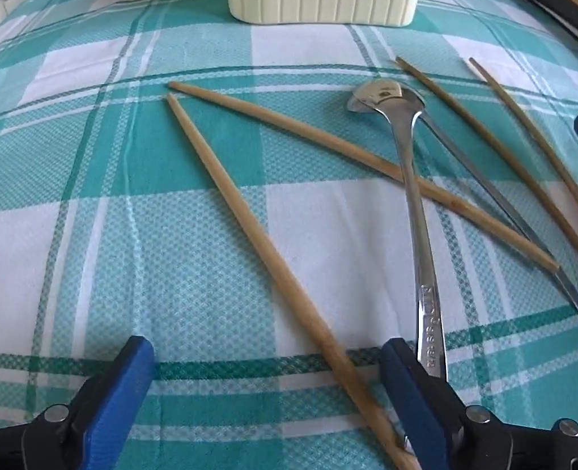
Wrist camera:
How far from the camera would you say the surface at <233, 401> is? approx. 4.2 inches
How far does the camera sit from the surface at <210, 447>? approx. 3.9 inches
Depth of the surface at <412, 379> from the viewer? approx. 3.5 inches
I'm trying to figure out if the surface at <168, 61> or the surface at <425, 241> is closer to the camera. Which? the surface at <425, 241>
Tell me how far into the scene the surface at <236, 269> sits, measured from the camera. approx. 5.2 inches
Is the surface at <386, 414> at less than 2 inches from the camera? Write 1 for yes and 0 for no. 0
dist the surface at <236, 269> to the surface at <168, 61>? approx. 6.4 inches
